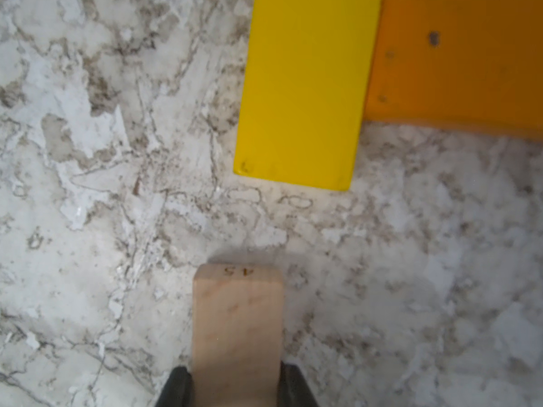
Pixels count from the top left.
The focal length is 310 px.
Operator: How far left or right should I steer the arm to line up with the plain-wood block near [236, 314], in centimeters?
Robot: Right by 0.2 cm
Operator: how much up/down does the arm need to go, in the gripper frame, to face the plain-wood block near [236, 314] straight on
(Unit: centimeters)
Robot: Up by 2.9 cm
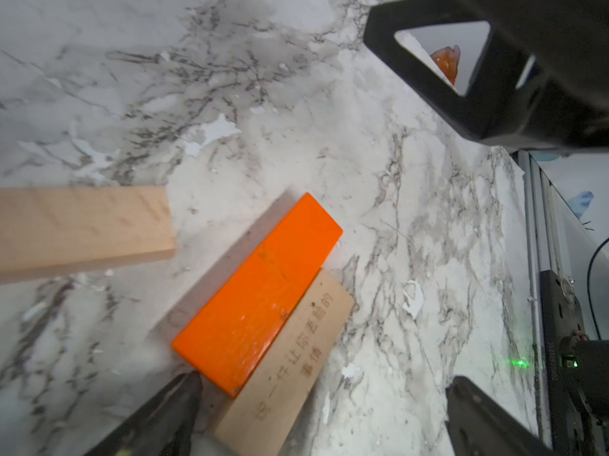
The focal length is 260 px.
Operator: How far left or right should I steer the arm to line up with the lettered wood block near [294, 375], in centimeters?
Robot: Left by 1.0 cm
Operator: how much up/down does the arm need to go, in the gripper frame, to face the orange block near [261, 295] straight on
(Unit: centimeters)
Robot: Up by 1.7 cm
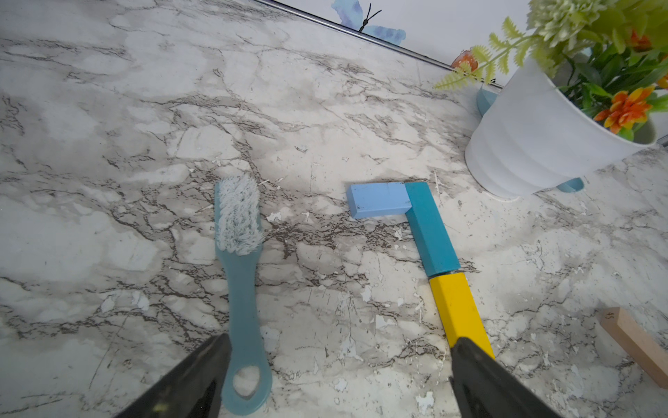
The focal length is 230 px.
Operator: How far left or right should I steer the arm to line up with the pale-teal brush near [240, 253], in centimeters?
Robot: Left by 7.4 cm
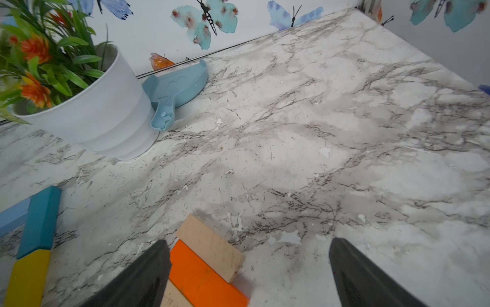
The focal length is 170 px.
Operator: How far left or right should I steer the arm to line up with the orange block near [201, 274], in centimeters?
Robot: Left by 4.3 cm
